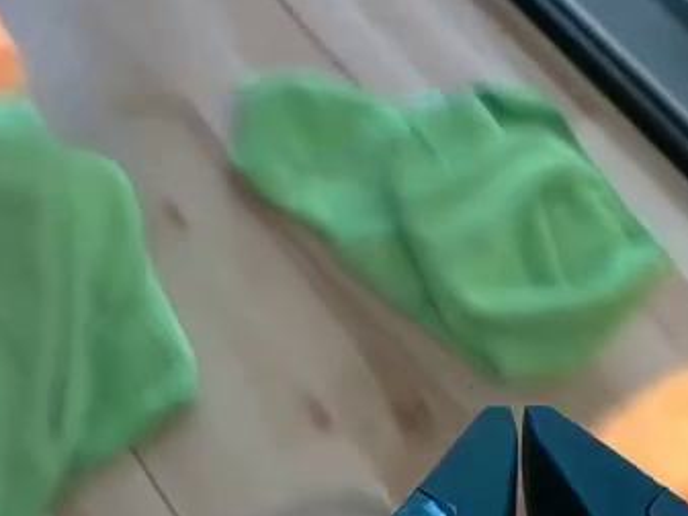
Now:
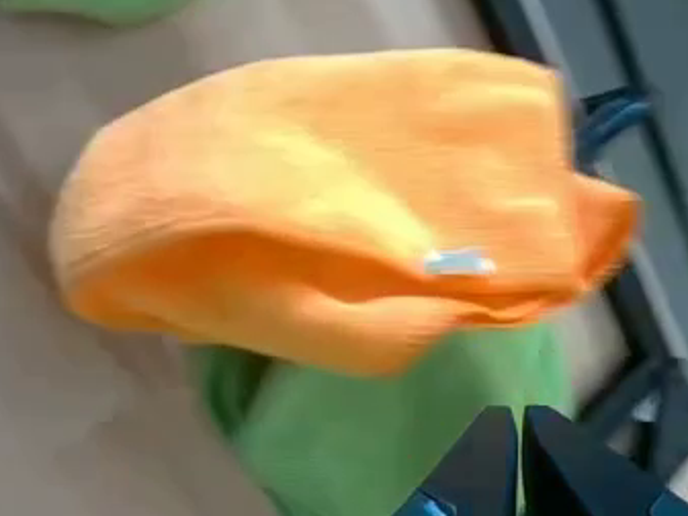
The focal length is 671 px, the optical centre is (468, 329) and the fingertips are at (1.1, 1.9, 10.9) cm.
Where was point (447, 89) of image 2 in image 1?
out of view
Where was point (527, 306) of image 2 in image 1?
out of view
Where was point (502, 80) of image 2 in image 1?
out of view
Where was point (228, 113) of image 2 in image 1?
[651, 423]
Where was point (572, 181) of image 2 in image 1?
out of view
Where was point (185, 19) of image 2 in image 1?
[601, 364]
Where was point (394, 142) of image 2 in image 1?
out of view
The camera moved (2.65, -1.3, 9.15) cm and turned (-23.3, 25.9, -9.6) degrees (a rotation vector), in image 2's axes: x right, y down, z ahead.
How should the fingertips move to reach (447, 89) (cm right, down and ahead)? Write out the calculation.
Match in image 1: out of view, so can't triangulate
Depth by eye ≈ 26.6 cm
Right of the camera = (x − centre x) × depth ÷ focal length = (447 − 468) × 26.6 ÷ 671 = -0.8 cm
Down from the camera = (y − centre y) × depth ÷ focal length = (89 − 329) × 26.6 ÷ 671 = -9.5 cm
From the fingertips = (right, down, depth) − fingertips = (-0.8, -9.5, 26.6) − (1.1, 1.9, 10.9) = (-1.9, -11.4, 15.7) cm
Between the fingers? no
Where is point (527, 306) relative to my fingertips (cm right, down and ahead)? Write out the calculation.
Match in image 1: out of view, so can't triangulate
Depth by eye ≈ 23.5 cm
Right of the camera = (x − centre x) × depth ÷ focal length = (527 − 468) × 23.5 ÷ 671 = 2.1 cm
Down from the camera = (y − centre y) × depth ÷ focal length = (306 − 329) × 23.5 ÷ 671 = -0.8 cm
From the fingertips = (right, down, depth) − fingertips = (2.1, -0.8, 23.5) − (1.1, 1.9, 10.9) = (1.0, -2.7, 12.6) cm
Between the fingers? no
